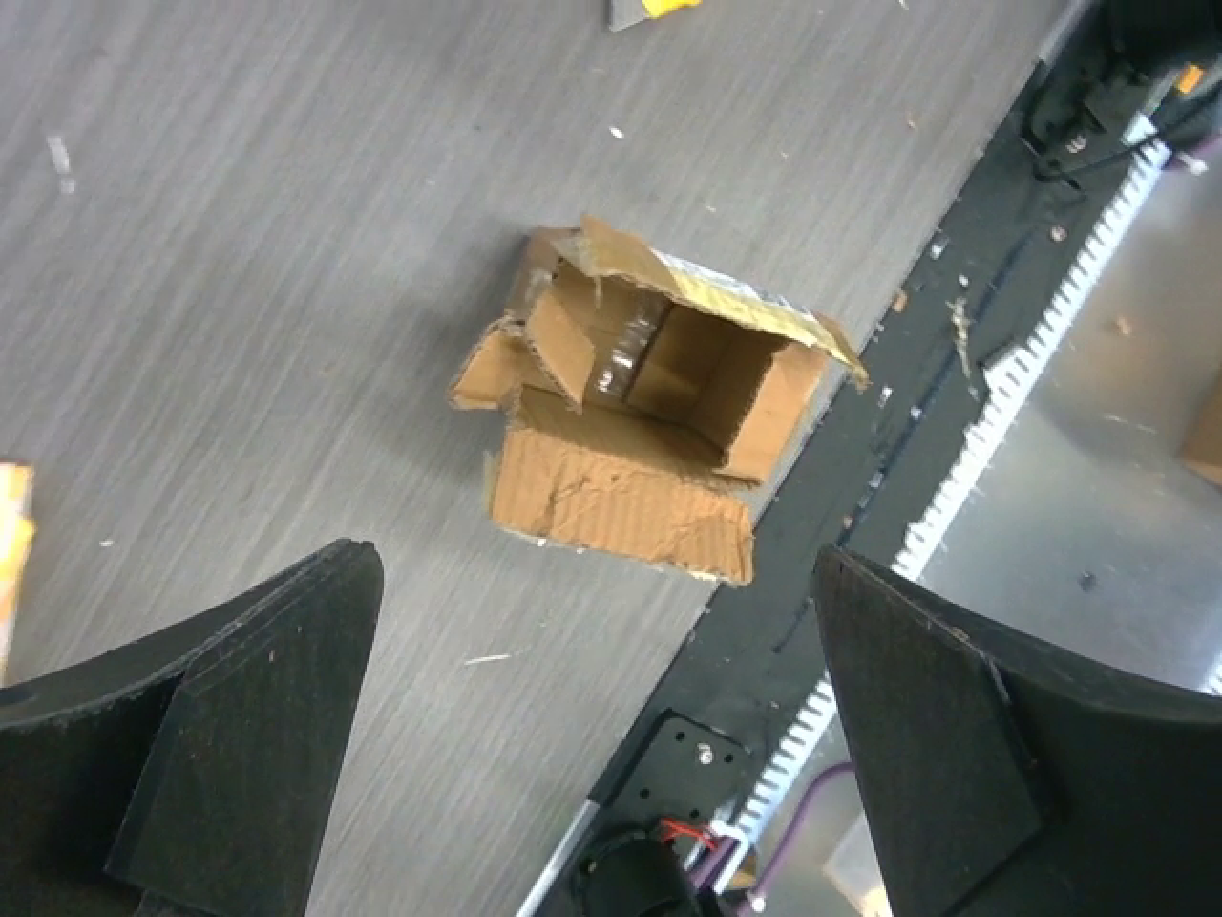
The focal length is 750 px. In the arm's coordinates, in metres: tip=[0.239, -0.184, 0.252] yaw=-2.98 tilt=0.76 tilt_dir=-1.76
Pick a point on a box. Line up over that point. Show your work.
Box: pixel (652, 381)
Where the gripper would land: (447, 421)
Offset right in the image ≈ 0.104 m
Offset up in the image ≈ 0.018 m
Image right, in the arm's axes = (cos(yaw), sin(yaw)) = (cos(-2.98), sin(-2.98)) = (-0.987, -0.161)
Image up, in the arm's axes = (-sin(yaw), cos(yaw)) = (0.161, -0.987)
Move = offset right × image right + offset up × image up = 0.104 × (-0.987, -0.161) + 0.018 × (0.161, -0.987) = (-0.100, -0.035) m
New position = tip + move = (0.239, -0.184) + (-0.100, -0.035) = (0.139, -0.219) m
Length of the move = √((-0.100)² + (-0.035)²) = 0.106 m
Lined up already (within 0.02 m)? 0.106 ≥ 0.02, so no
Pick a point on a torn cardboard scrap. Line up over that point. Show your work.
Torn cardboard scrap: pixel (14, 476)
Where the gripper would land: (447, 421)
Offset right in the image ≈ -0.180 m
Offset up in the image ≈ -0.016 m
Image right, in the arm's axes = (cos(yaw), sin(yaw)) = (cos(-2.98), sin(-2.98)) = (-0.987, -0.161)
Image up, in the arm's axes = (-sin(yaw), cos(yaw)) = (0.161, -0.987)
Move = offset right × image right + offset up × image up = -0.180 × (-0.987, -0.161) + (-0.016) × (0.161, -0.987) = (0.175, 0.045) m
New position = tip + move = (0.239, -0.184) + (0.175, 0.045) = (0.414, -0.139) m
Length of the move = √(0.175² + 0.045²) = 0.181 m
Lined up already (within 0.02 m)? 0.181 ≥ 0.02, so no
